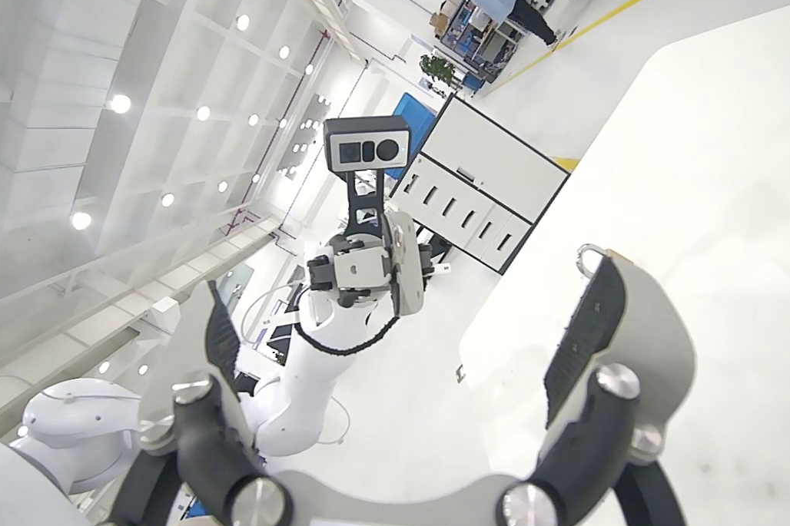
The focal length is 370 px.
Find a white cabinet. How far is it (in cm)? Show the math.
Location: (476, 194)
Opposite edges: (445, 238), (510, 132)
Size in the image = √((510 − 445)² + (238 − 132)²) = 124 px
Real size ≈ 84.0 cm
Distance from the camera = focal length × real size / size in the image = 370 × 84.0 / 124 = 250.6 cm
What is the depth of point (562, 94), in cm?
310.3
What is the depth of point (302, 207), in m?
6.211
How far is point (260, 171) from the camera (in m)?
6.399
